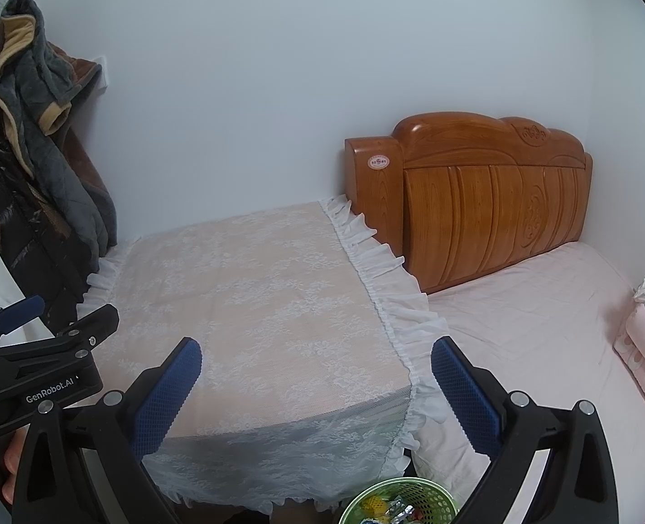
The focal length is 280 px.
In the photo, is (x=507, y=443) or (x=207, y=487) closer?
(x=507, y=443)

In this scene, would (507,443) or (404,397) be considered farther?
(404,397)

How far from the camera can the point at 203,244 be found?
654mm

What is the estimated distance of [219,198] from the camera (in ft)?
2.33

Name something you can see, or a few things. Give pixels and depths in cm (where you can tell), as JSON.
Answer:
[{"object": "green mesh waste basket", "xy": [396, 514]}, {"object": "pink sheet", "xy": [543, 326], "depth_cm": 73.5}, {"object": "table", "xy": [248, 290], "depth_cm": 52.6}, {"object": "wooden headboard", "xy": [488, 199], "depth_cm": 76.6}]

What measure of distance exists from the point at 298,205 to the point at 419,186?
1.114ft

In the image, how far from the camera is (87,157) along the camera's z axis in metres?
0.49

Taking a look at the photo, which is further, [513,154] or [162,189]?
[513,154]

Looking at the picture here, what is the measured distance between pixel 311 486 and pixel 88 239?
81.4 centimetres

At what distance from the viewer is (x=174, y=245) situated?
2.148 feet

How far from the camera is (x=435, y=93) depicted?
0.66m

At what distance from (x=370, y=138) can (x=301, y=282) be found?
41.2cm

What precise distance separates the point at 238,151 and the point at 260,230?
213 millimetres

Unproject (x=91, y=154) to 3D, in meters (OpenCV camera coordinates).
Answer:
(-0.610, -0.286, 0.507)

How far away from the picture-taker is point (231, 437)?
311mm

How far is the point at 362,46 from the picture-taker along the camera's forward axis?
0.55m

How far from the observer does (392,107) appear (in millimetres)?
669

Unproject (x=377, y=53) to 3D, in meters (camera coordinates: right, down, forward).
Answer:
(0.147, -0.539, 0.564)
